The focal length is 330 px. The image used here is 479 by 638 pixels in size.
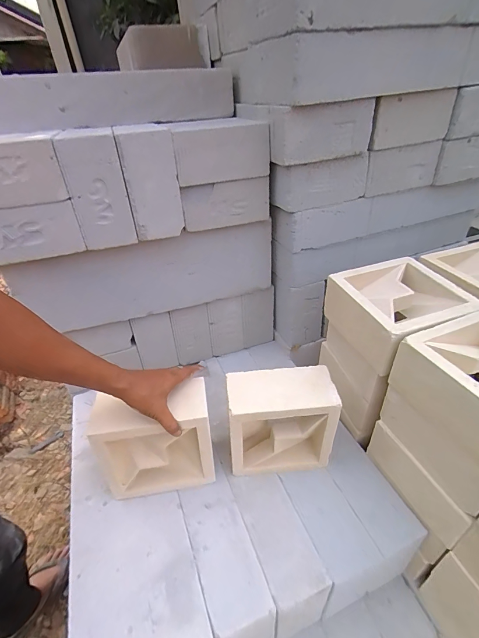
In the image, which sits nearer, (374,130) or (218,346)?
(374,130)

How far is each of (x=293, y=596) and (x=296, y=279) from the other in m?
0.604

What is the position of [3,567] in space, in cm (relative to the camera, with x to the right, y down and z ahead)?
(-44.2, 46.6, 61.4)

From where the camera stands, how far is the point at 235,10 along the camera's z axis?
0.636 meters

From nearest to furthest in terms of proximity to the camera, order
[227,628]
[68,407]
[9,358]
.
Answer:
[9,358] → [227,628] → [68,407]

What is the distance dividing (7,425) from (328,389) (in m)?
1.463

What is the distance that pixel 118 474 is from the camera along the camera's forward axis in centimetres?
60.1

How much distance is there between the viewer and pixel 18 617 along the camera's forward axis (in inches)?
33.55

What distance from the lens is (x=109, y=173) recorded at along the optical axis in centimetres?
57.5

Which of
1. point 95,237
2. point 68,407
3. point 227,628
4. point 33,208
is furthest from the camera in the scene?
point 68,407

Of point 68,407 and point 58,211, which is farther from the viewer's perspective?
point 68,407

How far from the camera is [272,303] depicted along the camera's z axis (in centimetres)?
92.8

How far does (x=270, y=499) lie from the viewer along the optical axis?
2.047 feet

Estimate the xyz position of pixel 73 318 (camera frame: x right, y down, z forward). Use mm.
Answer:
(-352, -2, 694)

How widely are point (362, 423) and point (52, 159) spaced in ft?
2.480

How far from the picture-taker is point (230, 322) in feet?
2.991

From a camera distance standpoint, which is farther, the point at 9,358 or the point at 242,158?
the point at 242,158

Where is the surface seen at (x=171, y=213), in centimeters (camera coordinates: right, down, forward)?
(-13.5, -20.8, 64.6)

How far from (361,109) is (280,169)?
174 mm

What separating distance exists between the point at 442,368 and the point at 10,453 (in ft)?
5.054

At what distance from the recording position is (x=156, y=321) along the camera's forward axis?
32.63 inches

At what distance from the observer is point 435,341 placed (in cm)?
50.9

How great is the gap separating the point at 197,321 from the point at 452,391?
1.937 ft
